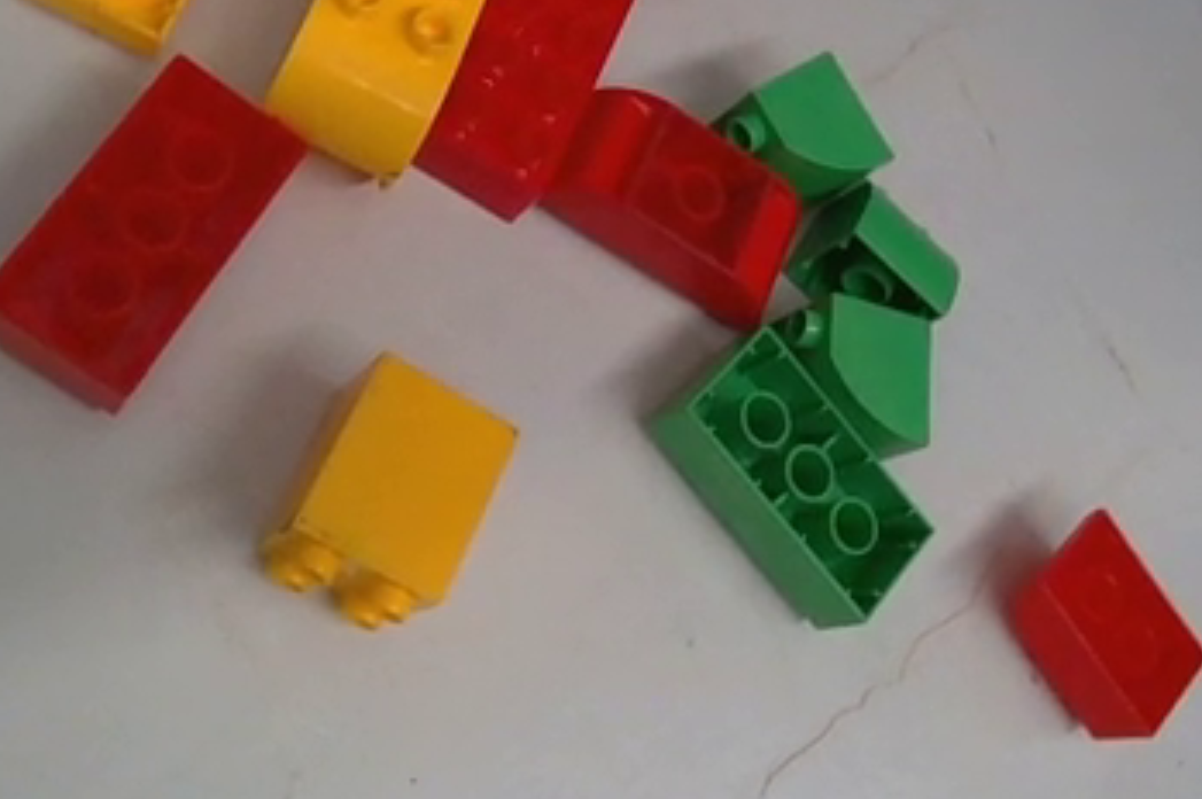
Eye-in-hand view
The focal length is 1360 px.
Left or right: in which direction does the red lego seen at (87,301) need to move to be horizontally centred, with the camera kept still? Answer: Right.
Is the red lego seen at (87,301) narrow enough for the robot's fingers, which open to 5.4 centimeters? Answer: Yes.
